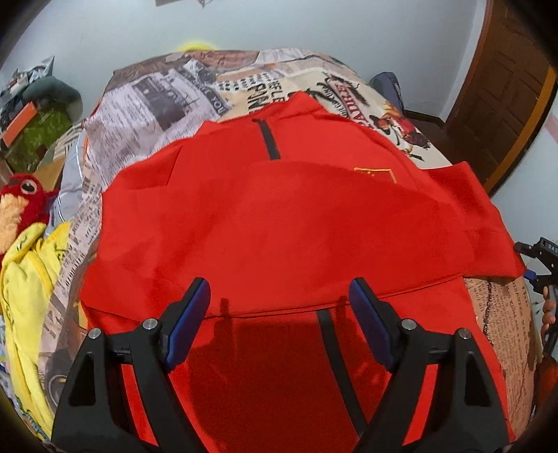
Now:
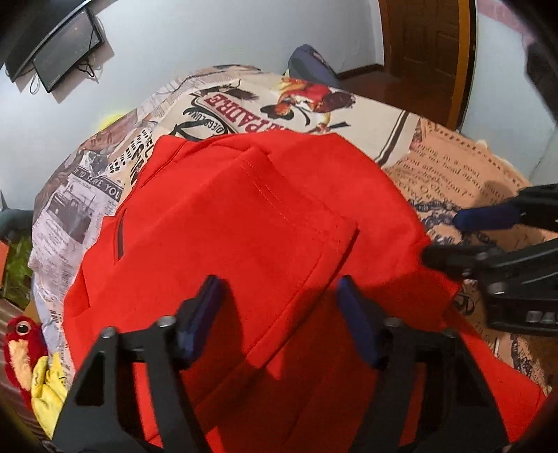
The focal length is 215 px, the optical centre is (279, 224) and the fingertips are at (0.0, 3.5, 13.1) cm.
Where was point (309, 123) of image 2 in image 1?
[399, 144]
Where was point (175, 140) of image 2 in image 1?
[314, 101]
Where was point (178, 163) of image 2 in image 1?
[318, 120]
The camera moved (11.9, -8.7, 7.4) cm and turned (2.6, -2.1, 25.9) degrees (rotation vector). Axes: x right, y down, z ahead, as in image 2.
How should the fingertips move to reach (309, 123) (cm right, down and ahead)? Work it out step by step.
In image 1: (399, 144)
Lens distortion: too large to triangulate
Depth by eye ~ 29.0 cm
Right of the camera ~ 4.4 cm
Down from the camera ~ -14.9 cm
Offset = (right, down, depth) - fingertips = (4.4, -14.9, 29.0) - (0.0, 3.5, 13.1) = (4.4, -18.4, 15.9) cm
If I closed now, would that point be between the fingertips? no
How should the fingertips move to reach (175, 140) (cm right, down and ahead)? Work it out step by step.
In image 1: (314, 101)
Lens distortion: too large to triangulate
Depth by eye ~ 25.6 cm
Right of the camera ~ -14.4 cm
Down from the camera ~ -11.7 cm
Offset = (right, down, depth) - fingertips = (-14.4, -11.7, 25.6) - (0.0, 3.5, 13.1) = (-14.4, -15.2, 12.5) cm
If I closed now, would that point be between the fingertips? no
